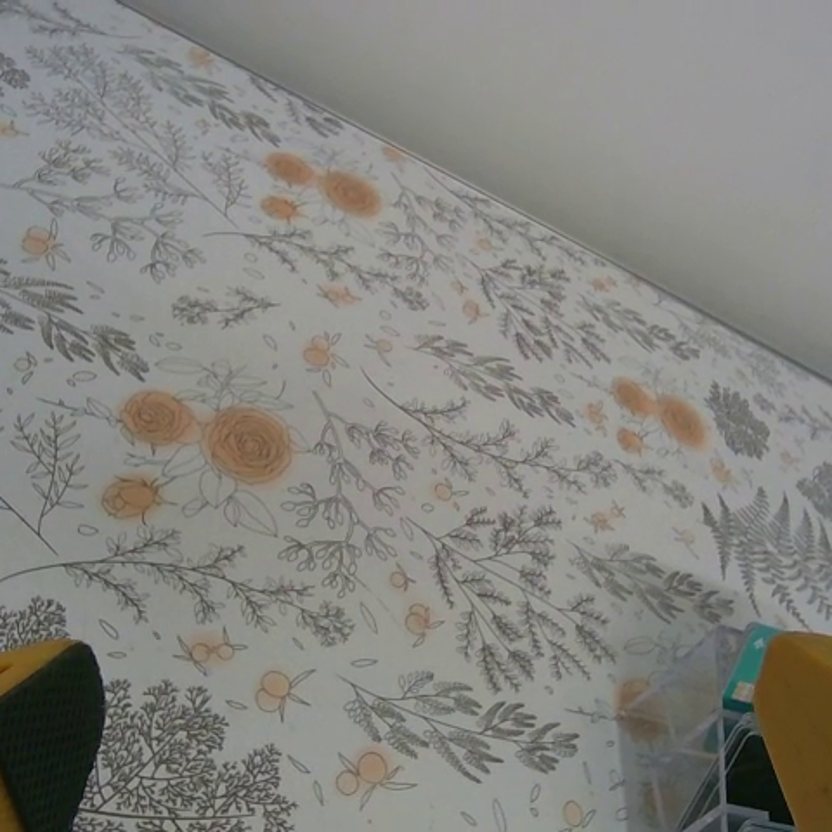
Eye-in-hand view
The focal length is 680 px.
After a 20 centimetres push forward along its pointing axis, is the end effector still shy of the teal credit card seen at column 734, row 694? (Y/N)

N

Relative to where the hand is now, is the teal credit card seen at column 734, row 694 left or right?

Easy: right.

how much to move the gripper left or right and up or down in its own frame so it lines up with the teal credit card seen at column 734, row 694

It's 13.0 centimetres right and 15.2 centimetres down.

